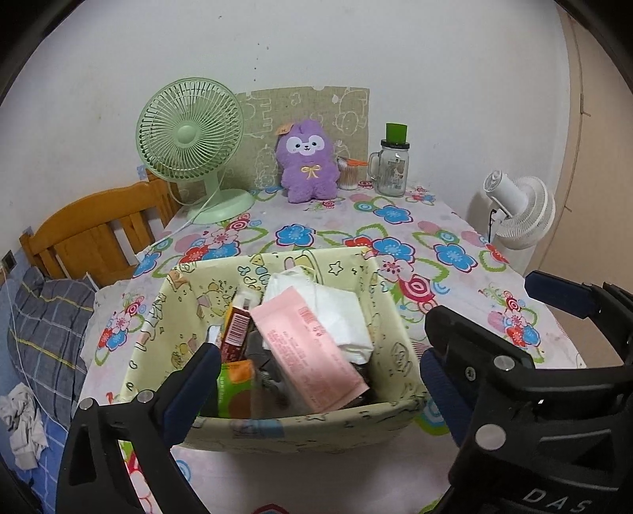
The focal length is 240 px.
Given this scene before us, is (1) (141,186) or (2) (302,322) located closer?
(2) (302,322)

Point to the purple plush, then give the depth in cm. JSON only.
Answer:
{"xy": [307, 161], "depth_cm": 51.3}

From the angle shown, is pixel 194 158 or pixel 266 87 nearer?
pixel 194 158

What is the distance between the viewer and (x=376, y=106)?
54.1cm

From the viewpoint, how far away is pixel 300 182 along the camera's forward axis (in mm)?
523

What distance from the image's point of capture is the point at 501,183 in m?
0.555

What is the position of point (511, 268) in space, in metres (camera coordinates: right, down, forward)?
(0.354, -0.014, 0.346)

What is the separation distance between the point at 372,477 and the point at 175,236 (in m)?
0.544

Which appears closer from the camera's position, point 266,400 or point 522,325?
point 266,400

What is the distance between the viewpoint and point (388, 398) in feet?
0.506

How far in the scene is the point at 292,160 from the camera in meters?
0.518

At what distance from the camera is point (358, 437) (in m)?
0.132

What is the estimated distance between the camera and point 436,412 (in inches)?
7.29

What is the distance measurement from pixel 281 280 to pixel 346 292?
6.2cm

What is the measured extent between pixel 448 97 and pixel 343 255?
2.352ft

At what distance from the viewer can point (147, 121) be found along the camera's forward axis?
296 mm

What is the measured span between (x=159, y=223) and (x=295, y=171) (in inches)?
18.20

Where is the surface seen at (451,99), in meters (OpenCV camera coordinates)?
(0.411, -0.552, 0.522)

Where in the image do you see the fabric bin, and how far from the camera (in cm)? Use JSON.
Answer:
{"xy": [301, 429], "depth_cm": 10.5}
